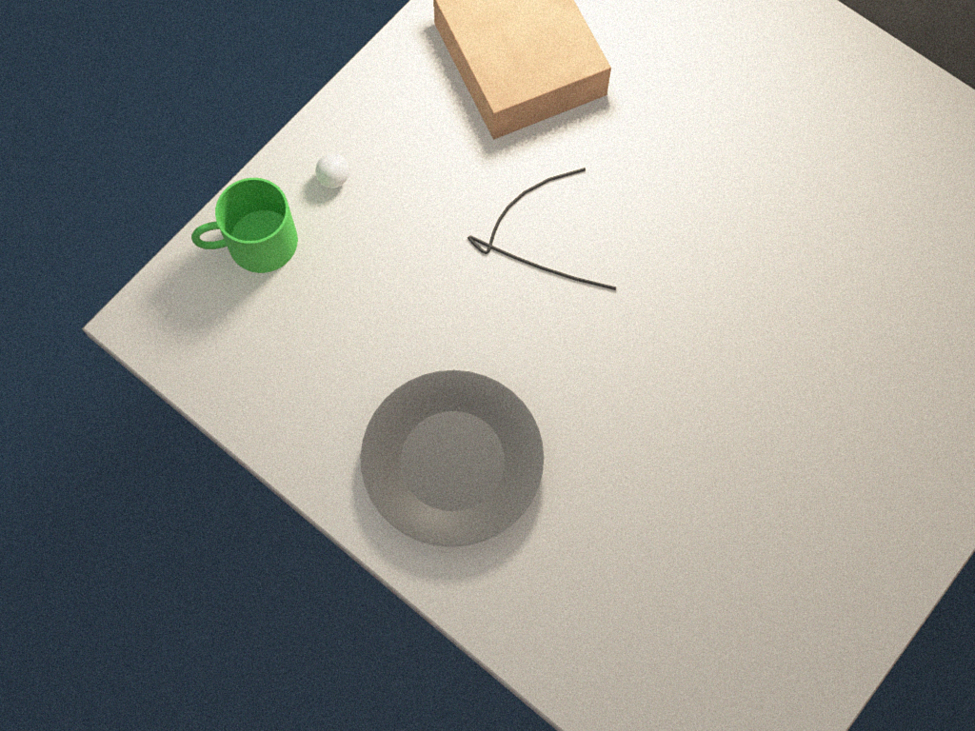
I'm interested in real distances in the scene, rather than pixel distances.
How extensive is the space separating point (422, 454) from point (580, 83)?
1.676 feet

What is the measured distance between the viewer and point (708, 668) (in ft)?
4.856

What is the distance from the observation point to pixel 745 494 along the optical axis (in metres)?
1.548

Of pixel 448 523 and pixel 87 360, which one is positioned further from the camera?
pixel 87 360

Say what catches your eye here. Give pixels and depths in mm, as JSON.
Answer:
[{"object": "plate", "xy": [451, 458], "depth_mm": 1558}]

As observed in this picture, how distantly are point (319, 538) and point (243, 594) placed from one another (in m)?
0.155

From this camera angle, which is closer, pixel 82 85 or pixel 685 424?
pixel 685 424

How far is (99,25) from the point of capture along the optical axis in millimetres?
2577

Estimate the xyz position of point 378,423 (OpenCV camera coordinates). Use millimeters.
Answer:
(-128, 68, 1556)

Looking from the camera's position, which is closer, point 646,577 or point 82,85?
point 646,577

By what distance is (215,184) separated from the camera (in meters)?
2.461

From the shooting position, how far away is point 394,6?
2595mm

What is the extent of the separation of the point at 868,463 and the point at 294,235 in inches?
29.22

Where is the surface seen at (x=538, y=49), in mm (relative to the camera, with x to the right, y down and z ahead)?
(64, -400, 1675)

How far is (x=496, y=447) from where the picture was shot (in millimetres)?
1562

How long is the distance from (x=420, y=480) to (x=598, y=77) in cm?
55.8

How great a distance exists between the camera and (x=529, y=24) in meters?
1.688

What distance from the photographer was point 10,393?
7.613ft
